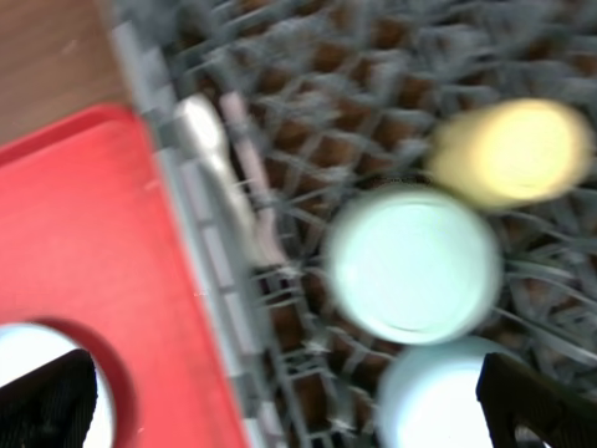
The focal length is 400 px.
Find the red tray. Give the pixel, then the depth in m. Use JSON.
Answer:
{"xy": [30, 237], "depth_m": 0.392}

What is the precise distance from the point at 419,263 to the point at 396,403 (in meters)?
0.095

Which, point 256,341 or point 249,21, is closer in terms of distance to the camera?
point 256,341

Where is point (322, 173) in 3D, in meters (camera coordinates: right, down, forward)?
(0.021, -0.043, 0.348)

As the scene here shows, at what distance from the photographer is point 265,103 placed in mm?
359

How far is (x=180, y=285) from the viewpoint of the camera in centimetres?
37.1

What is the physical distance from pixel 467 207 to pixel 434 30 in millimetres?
166

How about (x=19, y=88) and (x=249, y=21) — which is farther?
(x=19, y=88)

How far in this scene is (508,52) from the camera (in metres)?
0.326

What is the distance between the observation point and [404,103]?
1.135 ft

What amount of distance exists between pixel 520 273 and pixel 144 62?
1.075ft

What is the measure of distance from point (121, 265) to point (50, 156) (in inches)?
5.21

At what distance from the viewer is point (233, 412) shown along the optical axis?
36.2 cm

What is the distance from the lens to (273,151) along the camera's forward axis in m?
0.351

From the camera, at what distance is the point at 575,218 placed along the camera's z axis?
12.79 inches

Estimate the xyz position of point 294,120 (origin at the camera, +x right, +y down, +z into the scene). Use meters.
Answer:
(-0.004, -0.092, 0.359)

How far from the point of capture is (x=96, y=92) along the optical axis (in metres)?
0.388

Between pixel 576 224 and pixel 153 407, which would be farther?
pixel 153 407
